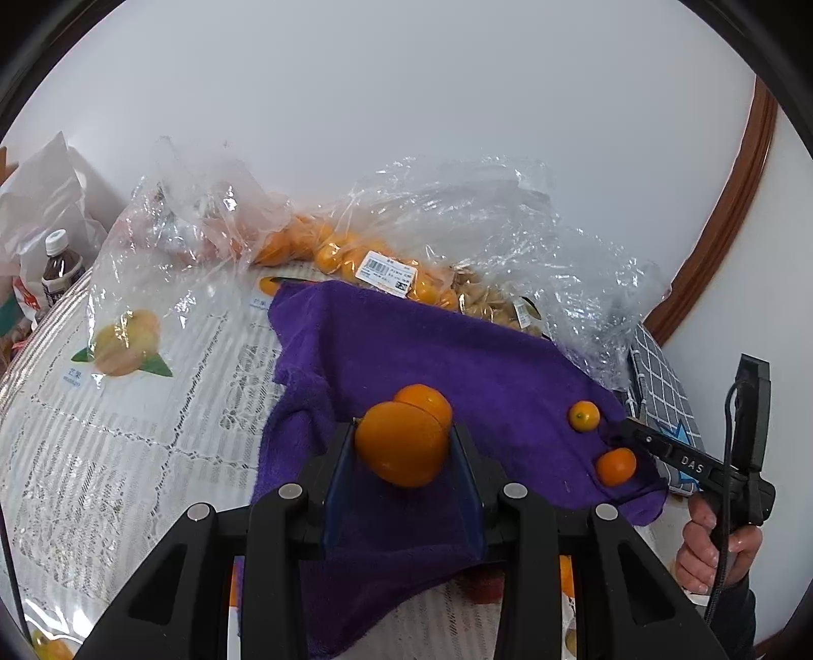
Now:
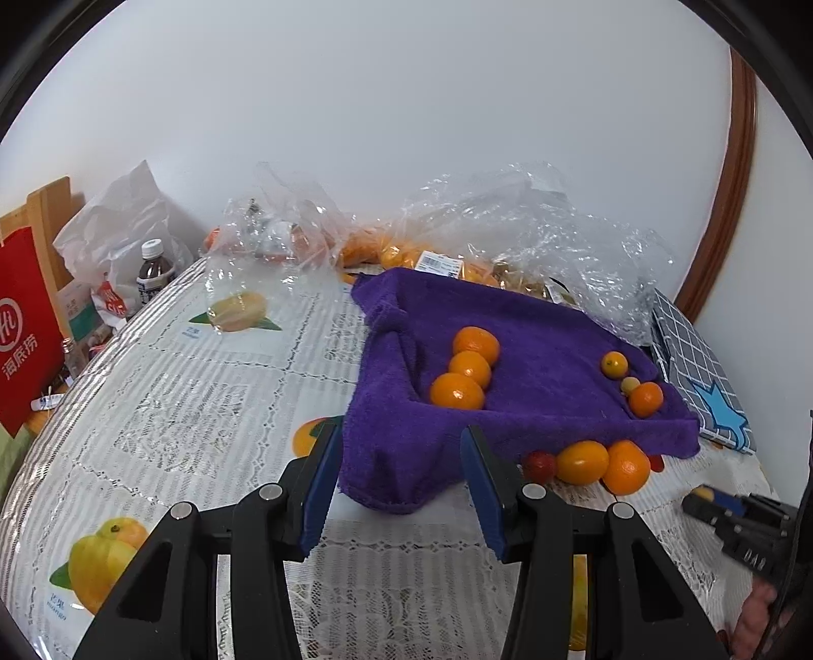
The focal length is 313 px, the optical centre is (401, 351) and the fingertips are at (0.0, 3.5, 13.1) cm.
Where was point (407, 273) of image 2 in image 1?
[341, 290]
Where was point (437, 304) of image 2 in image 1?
[377, 333]
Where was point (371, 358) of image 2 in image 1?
[272, 454]
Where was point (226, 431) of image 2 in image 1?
[110, 541]
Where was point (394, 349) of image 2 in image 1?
[302, 442]
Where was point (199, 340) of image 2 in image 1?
[80, 389]
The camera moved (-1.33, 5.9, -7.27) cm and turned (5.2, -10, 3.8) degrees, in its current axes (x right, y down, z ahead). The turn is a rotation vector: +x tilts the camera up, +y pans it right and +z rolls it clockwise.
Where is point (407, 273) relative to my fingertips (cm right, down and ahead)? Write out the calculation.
Same point in image 1: (341, 290)
Lens distortion: small
Without the rotation = (341, 290) rotated by (-5.2, 10, -3.8) degrees = (394, 322)
Disparity in y = 322 - 273 = 49 px
Pixels from centre = 322 - 351 = -29 px
Depth = (focal length * move down - pixels from centre * move ahead) / disparity = (313 * 5.9 - (-29) * (-7.27)) / 49 = (1846.7 - 210.83) / 49 = 1635.87 / 49 = 33.4 cm
Right of the camera: about 0.6 cm
Down from the camera: about -8.5 cm
From the fingertips = (right, down, depth) - fingertips = (0.6, -8.5, 33.4) - (0.0, 3.5, 13.1) = (0.6, -12.0, 20.3) cm
Between the fingers? no
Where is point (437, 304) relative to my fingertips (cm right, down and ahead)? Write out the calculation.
Same point in image 1: (377, 333)
Lens distortion: small
Without the rotation = (377, 333) rotated by (-5.2, 10, -3.8) degrees = (432, 361)
Disparity in y = 361 - 304 = 57 px
Pixels from centre = 361 - 351 = 10 px
Depth = (focal length * move down - pixels from centre * move ahead) / disparity = (313 * 5.9 - 10 * (-7.27)) / 57 = (1846.7 - (-72.7)) / 57 = 1919.4 / 57 = 33.7 cm
Right of the camera = (x - centre x) * depth / focal length = (437 - 401) * 33.7 / 313 = 3.9 cm
Down from the camera = (y - centre y) * depth / focal length = (304 - 351) * 33.7 / 313 = -5.1 cm
From the fingertips = (right, down, depth) - fingertips = (3.9, -5.1, 33.7) - (0.0, 3.5, 13.1) = (3.9, -8.6, 20.6) cm
Between the fingers? no
